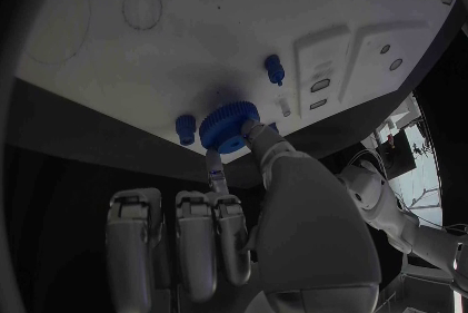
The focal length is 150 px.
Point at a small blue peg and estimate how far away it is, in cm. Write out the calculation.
Pixel: (275, 71)
Endpoints: (269, 56), (280, 85)
Apparent span = sqrt((280 - 269)**2 + (85 - 56)**2) = 31 px
True span ~ 2.3 cm
Depth = focal length * true span / apparent span = 150 * 2.3 / 31 = 11.1 cm
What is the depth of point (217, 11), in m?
0.07
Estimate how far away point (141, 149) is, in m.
0.16
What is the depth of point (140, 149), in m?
0.16
